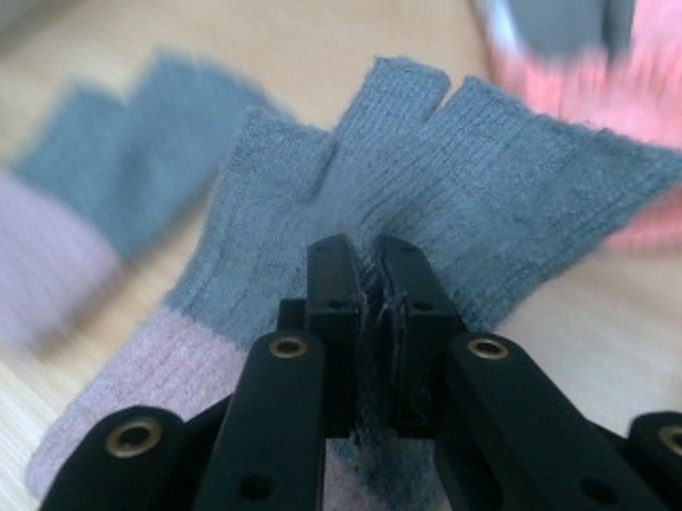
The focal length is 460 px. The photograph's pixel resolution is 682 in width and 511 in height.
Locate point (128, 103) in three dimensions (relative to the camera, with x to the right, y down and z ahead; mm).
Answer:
(-107, -77, 226)

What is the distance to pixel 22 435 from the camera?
6.21 inches

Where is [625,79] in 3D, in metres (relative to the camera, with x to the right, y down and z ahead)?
(0.107, -0.066, 0.179)

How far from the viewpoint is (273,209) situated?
11.3cm

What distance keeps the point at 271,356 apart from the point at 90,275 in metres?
0.137

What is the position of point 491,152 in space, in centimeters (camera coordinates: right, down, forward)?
(3.3, -2.3, 10.6)

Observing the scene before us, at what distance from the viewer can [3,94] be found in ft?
0.800

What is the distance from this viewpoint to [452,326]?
0.074m

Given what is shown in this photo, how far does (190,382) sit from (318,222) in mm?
59

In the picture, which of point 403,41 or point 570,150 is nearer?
point 570,150

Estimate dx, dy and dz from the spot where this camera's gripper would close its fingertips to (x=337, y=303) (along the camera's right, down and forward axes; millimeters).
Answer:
(-3, 2, -36)

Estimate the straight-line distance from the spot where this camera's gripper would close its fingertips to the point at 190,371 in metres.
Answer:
0.052

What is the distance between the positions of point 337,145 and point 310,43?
6.74 inches

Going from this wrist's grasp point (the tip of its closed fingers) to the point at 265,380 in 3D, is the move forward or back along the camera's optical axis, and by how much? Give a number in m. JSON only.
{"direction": "back", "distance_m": 0.051}

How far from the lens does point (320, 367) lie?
64 mm

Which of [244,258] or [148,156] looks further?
[148,156]

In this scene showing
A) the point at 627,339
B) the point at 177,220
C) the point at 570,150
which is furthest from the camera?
the point at 177,220

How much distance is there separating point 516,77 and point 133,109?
0.586ft

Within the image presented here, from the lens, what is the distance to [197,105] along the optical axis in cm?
22.1

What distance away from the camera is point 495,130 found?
0.107 metres

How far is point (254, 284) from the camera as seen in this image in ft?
0.375

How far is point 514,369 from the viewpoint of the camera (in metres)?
0.066

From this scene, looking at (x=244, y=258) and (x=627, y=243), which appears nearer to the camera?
(x=244, y=258)

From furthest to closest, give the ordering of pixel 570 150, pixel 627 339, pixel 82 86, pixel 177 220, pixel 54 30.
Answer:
1. pixel 54 30
2. pixel 82 86
3. pixel 177 220
4. pixel 627 339
5. pixel 570 150

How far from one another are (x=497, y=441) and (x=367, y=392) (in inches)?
1.50

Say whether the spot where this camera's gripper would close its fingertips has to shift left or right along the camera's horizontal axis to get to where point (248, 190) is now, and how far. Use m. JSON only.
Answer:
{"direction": "left", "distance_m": 0.026}

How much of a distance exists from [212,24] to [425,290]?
0.251 metres
